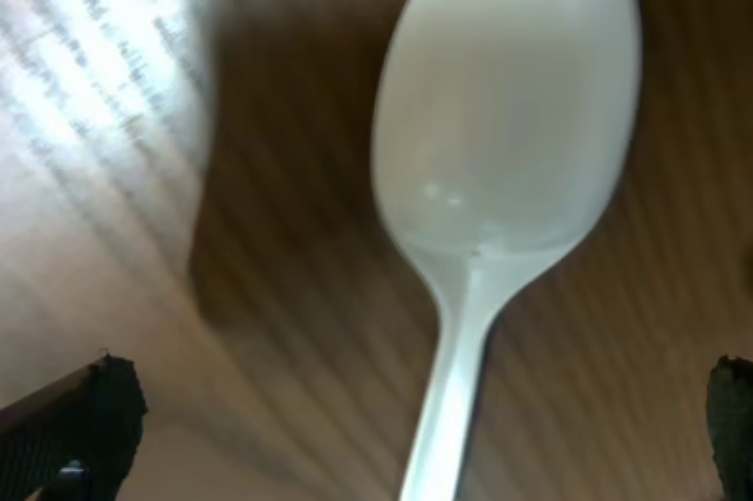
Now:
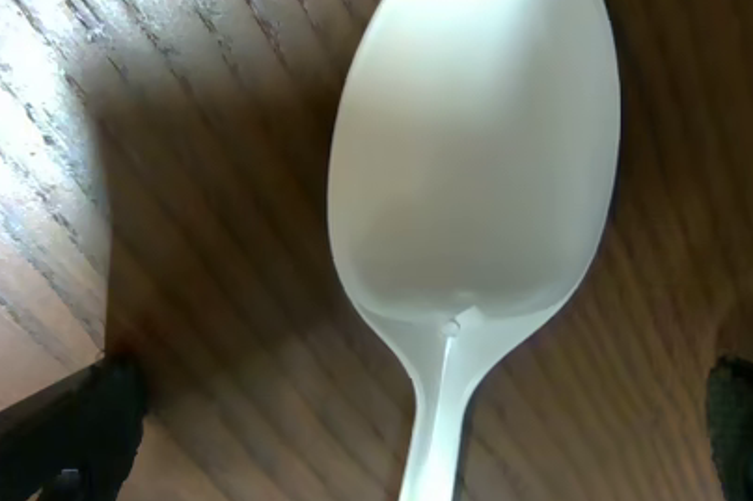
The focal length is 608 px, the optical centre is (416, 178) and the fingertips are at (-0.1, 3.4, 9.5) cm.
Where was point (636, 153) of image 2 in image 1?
[652, 111]
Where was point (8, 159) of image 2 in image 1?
[102, 90]
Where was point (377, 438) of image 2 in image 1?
[404, 363]
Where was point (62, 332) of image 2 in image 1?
[136, 248]
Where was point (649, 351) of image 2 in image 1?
[655, 296]
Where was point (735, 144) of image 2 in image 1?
[742, 107]
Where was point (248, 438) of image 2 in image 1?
[289, 350]
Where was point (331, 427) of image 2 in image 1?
[363, 346]
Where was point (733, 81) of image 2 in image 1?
[743, 47]
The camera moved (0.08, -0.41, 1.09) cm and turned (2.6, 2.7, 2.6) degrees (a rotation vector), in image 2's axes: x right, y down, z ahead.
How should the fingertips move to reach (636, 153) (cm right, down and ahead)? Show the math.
In image 1: (652, 111)
Lens distortion: small
With the camera's turn undone = (652, 111) rotated by (-2.6, -2.7, -2.6) degrees = (616, 130)
Shift in y = 130 - 153 = -23 px
Pixels from centre = 130 - 178 = -48 px
Depth = (focal length · move down - pixels from centre · move ahead) / shift = (608 · (-0.41) - (-48) · 1.09) / (-23) = (-249.28 - (-52.32)) / (-23) = -196.96 / (-23) = 8.6 cm
Right of the camera = (x - centre x) · depth / focal length = (636 - 416) · 8.6 / 608 = 3.1 cm
Down from the camera = (y - centre y) · depth / focal length = (153 - 178) · 8.6 / 608 = -0.4 cm
Offset = (right, down, depth) - fingertips = (3.1, -0.4, 8.6) - (-0.1, 3.4, 9.5) = (3.2, -3.8, -0.9) cm
Between the fingers? no
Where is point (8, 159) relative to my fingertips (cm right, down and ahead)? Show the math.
In image 1: (102, 90)
Lens distortion: small
With the camera's turn undone = (102, 90) rotated by (-2.6, -2.7, -2.6) degrees = (63, 131)
Shift in x = 63 - 8 = 55 px
Pixels from centre = 63 - 416 = -353 px
Depth = (focal length · move right - pixels from centre · move ahead) / shift = (608 · 0.08 - (-353) · 1.09) / 55 = (48.64 - (-384.77)) / 55 = 433.41 / 55 = 7.9 cm
Right of the camera = (x - centre x) · depth / focal length = (8 - 416) · 7.9 / 608 = -5.3 cm
Down from the camera = (y - centre y) · depth / focal length = (159 - 178) · 7.9 / 608 = -0.2 cm
Offset = (right, down, depth) - fingertips = (-5.3, -0.2, 7.9) - (-0.1, 3.4, 9.5) = (-5.2, -3.6, -1.6) cm
Between the fingers? no
